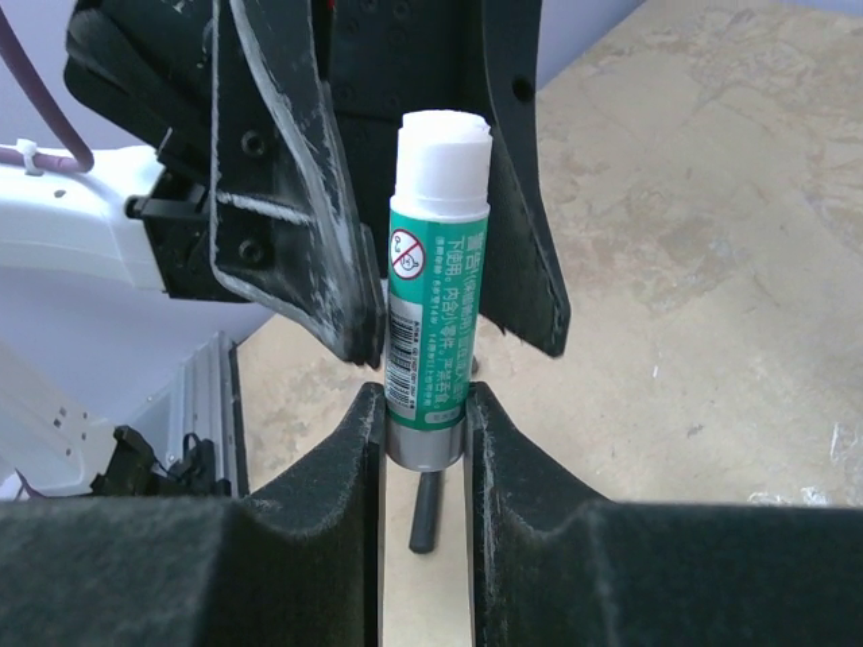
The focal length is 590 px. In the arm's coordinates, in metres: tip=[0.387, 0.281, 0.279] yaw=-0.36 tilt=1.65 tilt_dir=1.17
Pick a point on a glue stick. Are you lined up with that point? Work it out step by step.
Glue stick: at (437, 232)
Where the gripper would land, going straight down: (426, 435)
Offset right in the image ≈ 0.035 m
Offset up in the image ≈ -0.001 m
Image right, in the arm's axes = (cos(yaw), sin(yaw)) = (cos(-0.36), sin(-0.36)) = (0.936, -0.352)
Image up, in the arm's axes = (-sin(yaw), cos(yaw)) = (0.352, 0.936)
Move = offset right × image right + offset up × image up = 0.035 × (0.936, -0.352) + (-0.001) × (0.352, 0.936) = (0.032, -0.013) m
New position = tip + move = (0.387, 0.281) + (0.032, -0.013) = (0.419, 0.268) m
Distance to move = √(0.032² + (-0.013)²) = 0.035 m
Lined up (within 0.02 m)? 0.035 ≥ 0.02, so no
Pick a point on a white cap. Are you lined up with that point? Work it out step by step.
White cap: at (445, 135)
Where the gripper would land, going straight down: (426, 435)
Offset right in the image ≈ 0.045 m
Offset up in the image ≈ 0.005 m
Image right, in the arm's axes = (cos(yaw), sin(yaw)) = (cos(-0.36), sin(-0.36)) = (0.936, -0.352)
Image up, in the arm's axes = (-sin(yaw), cos(yaw)) = (0.352, 0.936)
Move = offset right × image right + offset up × image up = 0.045 × (0.936, -0.352) + 0.005 × (0.352, 0.936) = (0.044, -0.011) m
New position = tip + move = (0.387, 0.281) + (0.044, -0.011) = (0.431, 0.270) m
Distance to move = √(0.044² + (-0.011)²) = 0.045 m
Lined up (within 0.02 m)? 0.045 ≥ 0.02, so no
